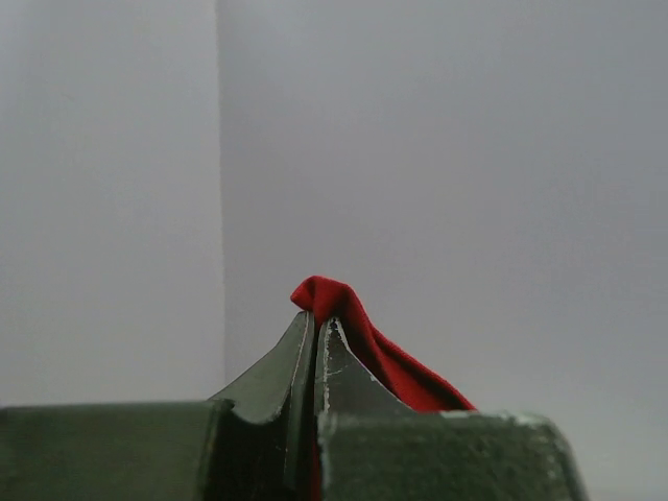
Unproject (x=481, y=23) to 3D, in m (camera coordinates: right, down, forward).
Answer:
(0.194, -0.318, 0.555)

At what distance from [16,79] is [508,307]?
27.49 inches

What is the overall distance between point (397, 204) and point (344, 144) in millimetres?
125

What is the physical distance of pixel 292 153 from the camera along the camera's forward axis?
649mm

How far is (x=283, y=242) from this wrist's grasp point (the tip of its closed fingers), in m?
0.569

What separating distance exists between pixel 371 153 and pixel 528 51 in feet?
0.848

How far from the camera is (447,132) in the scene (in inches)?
23.89

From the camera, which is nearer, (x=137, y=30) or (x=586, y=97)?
(x=137, y=30)

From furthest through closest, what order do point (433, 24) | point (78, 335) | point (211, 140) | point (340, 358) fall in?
point (211, 140) → point (433, 24) → point (78, 335) → point (340, 358)

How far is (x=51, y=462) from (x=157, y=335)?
0.582 m

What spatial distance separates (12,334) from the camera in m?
0.351

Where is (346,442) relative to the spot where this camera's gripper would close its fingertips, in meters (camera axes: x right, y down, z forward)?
(0.009, -0.010, -0.117)

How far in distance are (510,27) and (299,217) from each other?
0.416 metres

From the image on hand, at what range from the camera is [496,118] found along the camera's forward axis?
592 mm

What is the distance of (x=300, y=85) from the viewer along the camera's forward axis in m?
0.611

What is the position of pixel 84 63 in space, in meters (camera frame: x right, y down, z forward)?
(-0.246, -0.183, 0.385)

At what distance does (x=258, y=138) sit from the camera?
0.648 metres

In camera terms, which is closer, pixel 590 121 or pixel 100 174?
pixel 100 174

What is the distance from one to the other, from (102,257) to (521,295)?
61.6 centimetres

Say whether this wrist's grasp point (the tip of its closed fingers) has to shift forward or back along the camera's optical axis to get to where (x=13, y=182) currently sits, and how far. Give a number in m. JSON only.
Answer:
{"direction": "forward", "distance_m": 0.185}

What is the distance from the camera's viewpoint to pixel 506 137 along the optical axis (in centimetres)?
59.8

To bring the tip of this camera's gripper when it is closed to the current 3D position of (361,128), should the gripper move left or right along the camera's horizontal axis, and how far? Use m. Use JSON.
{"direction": "right", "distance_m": 0.040}

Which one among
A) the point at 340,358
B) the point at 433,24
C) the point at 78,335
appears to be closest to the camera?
the point at 340,358

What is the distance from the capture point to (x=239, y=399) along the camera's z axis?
0.243 feet

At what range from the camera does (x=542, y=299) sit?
26.64 inches

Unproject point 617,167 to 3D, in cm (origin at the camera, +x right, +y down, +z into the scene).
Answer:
(40.6, -12.7, 59.1)
